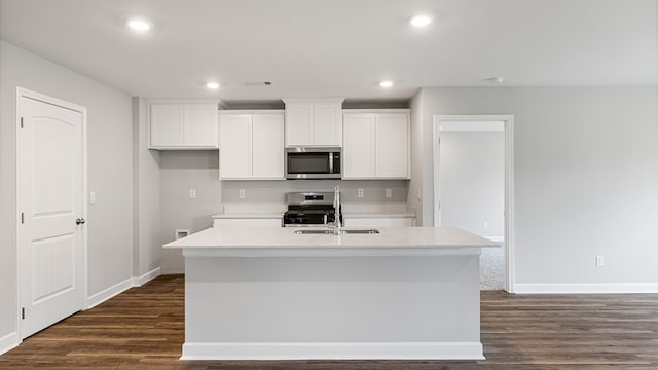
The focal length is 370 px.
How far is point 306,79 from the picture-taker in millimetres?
3891

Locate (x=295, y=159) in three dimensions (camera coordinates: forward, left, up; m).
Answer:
(4.80, 0.44, 0.33)

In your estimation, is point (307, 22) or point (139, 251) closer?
point (307, 22)

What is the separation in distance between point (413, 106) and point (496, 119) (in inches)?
38.4

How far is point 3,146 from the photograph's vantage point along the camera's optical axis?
110 inches

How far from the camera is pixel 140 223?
4609 mm

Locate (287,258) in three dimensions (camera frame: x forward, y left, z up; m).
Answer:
(2.63, 0.30, -0.53)

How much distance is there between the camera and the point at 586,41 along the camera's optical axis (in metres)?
2.87

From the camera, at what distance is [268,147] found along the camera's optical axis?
192 inches

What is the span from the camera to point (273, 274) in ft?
8.64

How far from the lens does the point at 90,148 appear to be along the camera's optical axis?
3.80 m

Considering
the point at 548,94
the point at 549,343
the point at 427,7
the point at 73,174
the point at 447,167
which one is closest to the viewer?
the point at 427,7

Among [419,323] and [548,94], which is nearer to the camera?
[419,323]

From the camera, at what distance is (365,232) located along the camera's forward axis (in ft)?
10.2

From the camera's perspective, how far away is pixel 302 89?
14.2ft

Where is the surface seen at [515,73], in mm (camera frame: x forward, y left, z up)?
(3703, -1882, 1125)

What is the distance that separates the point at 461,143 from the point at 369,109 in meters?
3.86

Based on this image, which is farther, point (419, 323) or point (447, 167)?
point (447, 167)

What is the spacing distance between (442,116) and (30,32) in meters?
3.82

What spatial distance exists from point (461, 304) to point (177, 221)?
13.1 feet

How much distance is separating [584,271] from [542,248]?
1.82 ft

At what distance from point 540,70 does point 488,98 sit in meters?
0.69

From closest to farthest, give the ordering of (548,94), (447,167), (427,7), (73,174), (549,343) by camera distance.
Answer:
(427,7)
(549,343)
(73,174)
(548,94)
(447,167)
